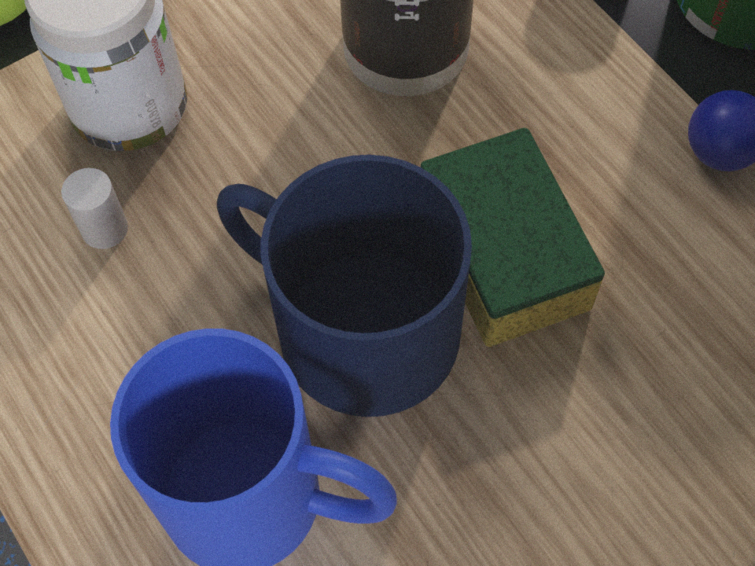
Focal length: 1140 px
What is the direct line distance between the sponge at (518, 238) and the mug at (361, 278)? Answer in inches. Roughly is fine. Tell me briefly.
roughly 3 inches
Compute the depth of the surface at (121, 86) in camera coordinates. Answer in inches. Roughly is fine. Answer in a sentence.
I'd say 21 inches.
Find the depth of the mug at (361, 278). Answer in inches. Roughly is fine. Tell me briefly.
Close to 22 inches.
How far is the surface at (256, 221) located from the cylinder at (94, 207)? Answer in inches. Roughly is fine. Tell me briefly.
Close to 3 inches.
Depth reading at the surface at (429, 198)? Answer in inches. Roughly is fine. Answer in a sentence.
I'd estimate 19 inches.
